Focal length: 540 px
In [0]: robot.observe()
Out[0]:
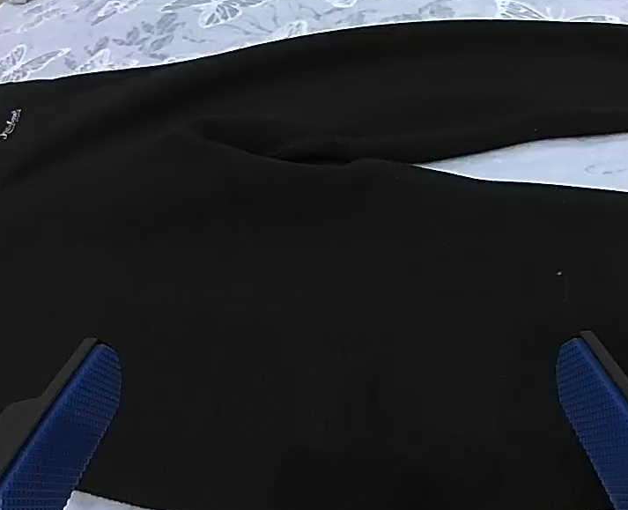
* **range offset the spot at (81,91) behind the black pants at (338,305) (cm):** 18.6
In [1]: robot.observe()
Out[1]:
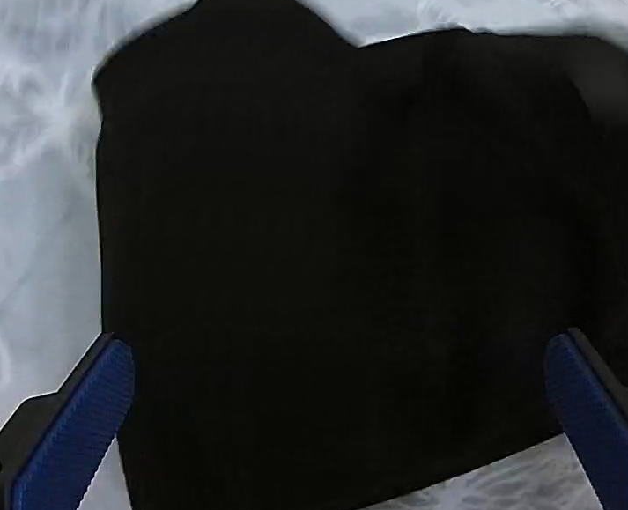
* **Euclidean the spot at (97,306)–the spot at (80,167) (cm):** 7.3
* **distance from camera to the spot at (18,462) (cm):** 7.2
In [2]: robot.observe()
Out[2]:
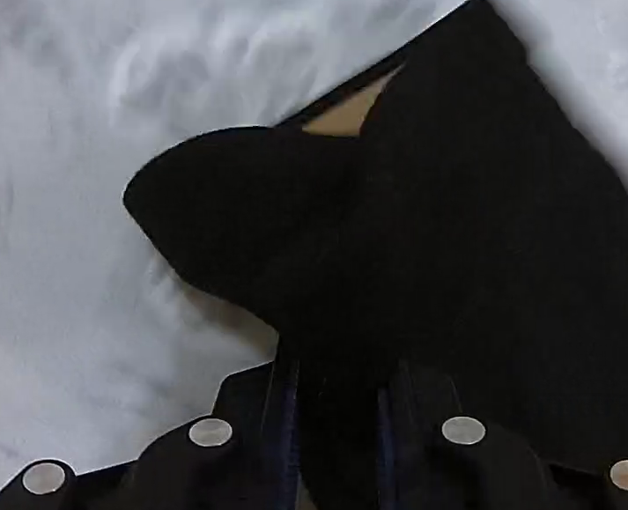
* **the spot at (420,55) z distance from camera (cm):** 19.5
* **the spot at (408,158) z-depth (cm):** 16.8
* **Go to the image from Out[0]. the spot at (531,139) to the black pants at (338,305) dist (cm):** 18.2
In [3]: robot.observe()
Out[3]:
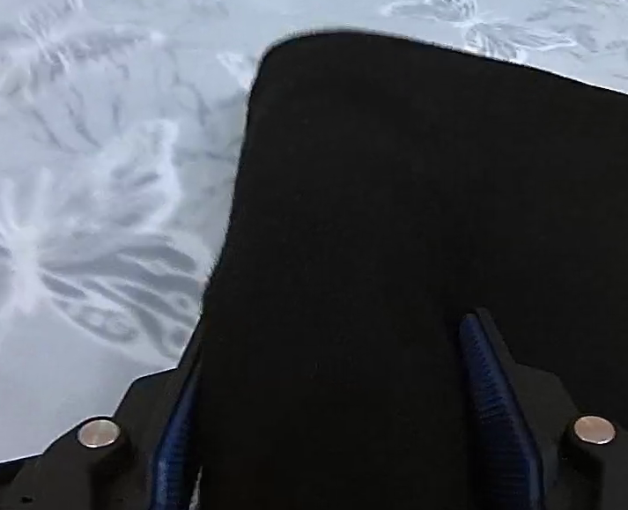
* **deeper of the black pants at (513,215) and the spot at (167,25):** spot at (167,25)
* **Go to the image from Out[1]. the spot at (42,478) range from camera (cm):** 7.4
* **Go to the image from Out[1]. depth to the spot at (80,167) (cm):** 23.9
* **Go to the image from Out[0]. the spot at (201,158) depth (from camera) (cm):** 30.6
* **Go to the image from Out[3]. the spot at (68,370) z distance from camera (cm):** 15.4
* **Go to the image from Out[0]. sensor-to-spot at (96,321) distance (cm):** 25.9
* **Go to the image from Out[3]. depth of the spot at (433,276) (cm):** 12.3
